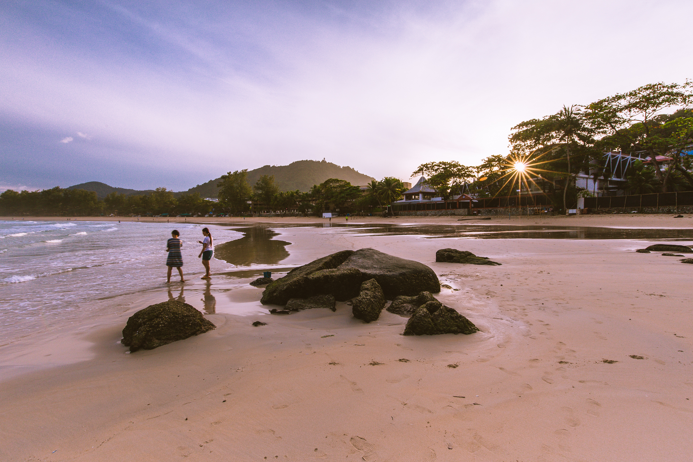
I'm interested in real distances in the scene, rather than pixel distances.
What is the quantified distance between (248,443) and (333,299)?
361 centimetres

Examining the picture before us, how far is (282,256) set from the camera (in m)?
13.3

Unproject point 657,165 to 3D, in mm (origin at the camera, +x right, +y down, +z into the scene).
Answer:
(32014, -6745, 31281)

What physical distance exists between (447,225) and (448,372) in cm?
3428

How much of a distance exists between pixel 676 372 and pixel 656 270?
20.2ft

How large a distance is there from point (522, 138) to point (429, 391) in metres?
40.6

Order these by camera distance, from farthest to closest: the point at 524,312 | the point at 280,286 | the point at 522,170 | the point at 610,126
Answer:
the point at 522,170 → the point at 610,126 → the point at 280,286 → the point at 524,312

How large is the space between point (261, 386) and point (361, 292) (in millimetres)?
2616

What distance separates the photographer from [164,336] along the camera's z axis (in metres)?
4.21

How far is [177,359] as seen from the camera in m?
3.71

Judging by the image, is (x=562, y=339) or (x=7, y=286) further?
(x=7, y=286)

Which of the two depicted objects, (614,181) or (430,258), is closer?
(430,258)

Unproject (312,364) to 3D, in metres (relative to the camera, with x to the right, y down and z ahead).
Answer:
(-0.38, 1.50, 3.44)

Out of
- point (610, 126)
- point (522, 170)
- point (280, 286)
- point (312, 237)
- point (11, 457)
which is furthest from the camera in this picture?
point (522, 170)

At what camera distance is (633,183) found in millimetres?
37188

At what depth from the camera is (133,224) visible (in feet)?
202

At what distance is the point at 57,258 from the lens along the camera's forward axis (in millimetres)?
13258

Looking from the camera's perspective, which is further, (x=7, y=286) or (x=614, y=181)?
(x=614, y=181)

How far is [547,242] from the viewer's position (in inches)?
572

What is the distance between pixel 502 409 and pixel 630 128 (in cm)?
4077

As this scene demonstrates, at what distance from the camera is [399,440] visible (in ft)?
7.00

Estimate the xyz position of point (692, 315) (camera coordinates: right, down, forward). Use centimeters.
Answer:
(488, 119, 429)

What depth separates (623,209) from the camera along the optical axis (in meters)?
32.9
